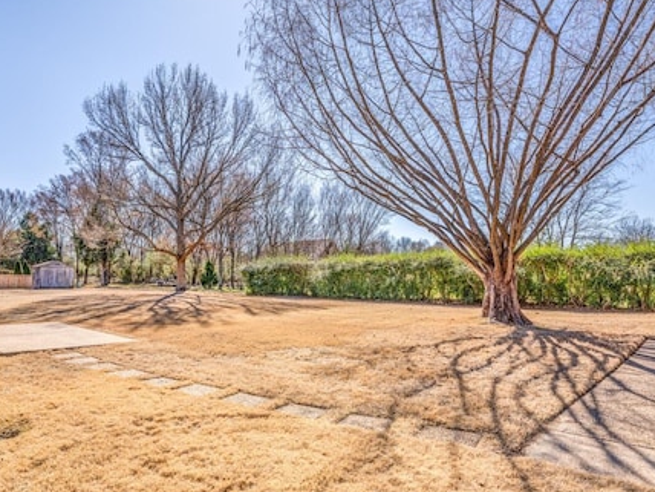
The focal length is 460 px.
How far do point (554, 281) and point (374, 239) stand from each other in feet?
82.1

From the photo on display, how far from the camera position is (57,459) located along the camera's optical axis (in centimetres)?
257

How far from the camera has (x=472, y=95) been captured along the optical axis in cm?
862

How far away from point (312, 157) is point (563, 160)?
15.5 feet

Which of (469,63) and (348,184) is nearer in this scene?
(469,63)

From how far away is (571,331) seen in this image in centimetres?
819

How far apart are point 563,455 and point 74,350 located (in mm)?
6162

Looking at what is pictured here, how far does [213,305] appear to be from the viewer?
14.1m

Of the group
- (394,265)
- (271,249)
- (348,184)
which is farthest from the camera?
(271,249)

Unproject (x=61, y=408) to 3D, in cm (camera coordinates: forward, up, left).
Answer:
(355, -136, 222)

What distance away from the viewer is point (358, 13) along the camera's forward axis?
26.8 ft

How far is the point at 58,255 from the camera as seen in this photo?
120ft

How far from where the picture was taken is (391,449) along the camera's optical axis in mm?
2902

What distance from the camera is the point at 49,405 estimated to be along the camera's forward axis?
363cm

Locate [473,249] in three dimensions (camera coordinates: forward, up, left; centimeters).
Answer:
(969, -9, -290)

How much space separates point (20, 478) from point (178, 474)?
2.86 ft

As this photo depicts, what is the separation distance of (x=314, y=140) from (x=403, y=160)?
1941 millimetres

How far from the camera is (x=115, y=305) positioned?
546 inches

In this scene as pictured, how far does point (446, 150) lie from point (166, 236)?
2163 centimetres

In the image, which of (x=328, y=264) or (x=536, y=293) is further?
(x=328, y=264)

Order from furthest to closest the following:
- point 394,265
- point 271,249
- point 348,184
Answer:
point 271,249
point 394,265
point 348,184

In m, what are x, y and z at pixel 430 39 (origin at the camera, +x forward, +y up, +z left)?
(8.38, 3.51, -1.72)

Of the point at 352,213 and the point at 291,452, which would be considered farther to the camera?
the point at 352,213
